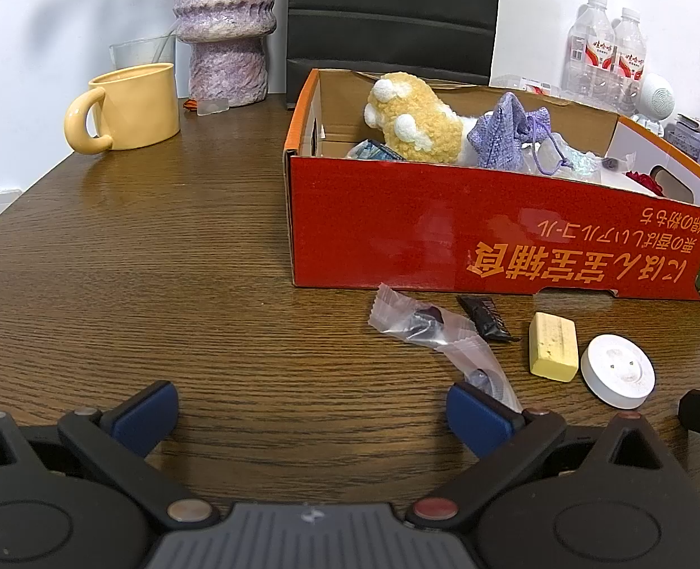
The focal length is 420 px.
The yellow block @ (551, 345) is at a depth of 17.0 cm.
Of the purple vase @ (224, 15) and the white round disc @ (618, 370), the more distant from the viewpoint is the purple vase.
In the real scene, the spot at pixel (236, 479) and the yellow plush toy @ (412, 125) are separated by 24.8 cm, point to point.
